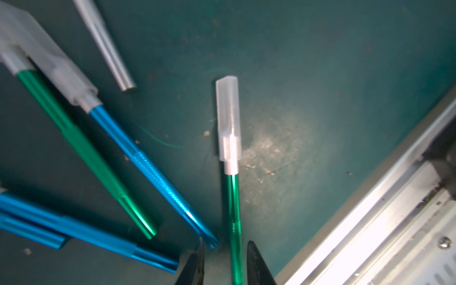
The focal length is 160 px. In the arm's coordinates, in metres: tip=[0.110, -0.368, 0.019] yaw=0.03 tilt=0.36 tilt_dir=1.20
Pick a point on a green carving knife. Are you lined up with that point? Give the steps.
Green carving knife: pixel (233, 197)
Going straight down, the gripper lands at: (224, 234)
Error right in the picture ≈ 0.005 m
Error up in the picture ≈ 0.026 m
Picture right, in the arm's axes = (cos(yaw), sin(yaw)) = (cos(0.03), sin(0.03)) = (1.000, 0.030)
Picture up, in the arm's axes = (-sin(yaw), cos(yaw)) = (-0.030, 1.000)
Move = error right · picture right + error up · picture up = 0.005 · (1.000, 0.030) + 0.026 · (-0.030, 1.000) = (0.004, 0.026) m
New position = tip + move = (0.110, -0.368) + (0.004, 0.026) = (0.114, -0.342) m
Length of the move = √(0.004² + 0.026²) = 0.026 m
Lined up (within 0.02 m)? 0.026 ≥ 0.02, so no
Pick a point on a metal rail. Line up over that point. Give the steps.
Metal rail: pixel (370, 222)
Going straight down, the gripper lands at: (224, 234)
Error right in the picture ≈ 0.108 m
Error up in the picture ≈ -0.001 m
Picture right, in the arm's axes = (cos(yaw), sin(yaw)) = (cos(0.03), sin(0.03)) = (1.000, 0.030)
Picture up, in the arm's axes = (-sin(yaw), cos(yaw)) = (-0.030, 1.000)
Move = error right · picture right + error up · picture up = 0.108 · (1.000, 0.030) + (-0.001) · (-0.030, 1.000) = (0.108, 0.002) m
New position = tip + move = (0.110, -0.368) + (0.108, 0.002) = (0.218, -0.366) m
Length of the move = √(0.108² + 0.002²) = 0.108 m
Lined up already (within 0.02 m)? 0.108 ≥ 0.02, so no
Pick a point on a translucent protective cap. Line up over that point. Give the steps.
Translucent protective cap: pixel (228, 118)
Going straight down, the gripper lands at: (224, 234)
Error right in the picture ≈ 0.002 m
Error up in the picture ≈ 0.068 m
Picture right, in the arm's axes = (cos(yaw), sin(yaw)) = (cos(0.03), sin(0.03)) = (1.000, 0.030)
Picture up, in the arm's axes = (-sin(yaw), cos(yaw)) = (-0.030, 1.000)
Move = error right · picture right + error up · picture up = 0.002 · (1.000, 0.030) + 0.068 · (-0.030, 1.000) = (0.000, 0.068) m
New position = tip + move = (0.110, -0.368) + (0.000, 0.068) = (0.110, -0.300) m
Length of the move = √(0.000² + 0.068²) = 0.068 m
Lined up already (within 0.02 m)? 0.068 ≥ 0.02, so no
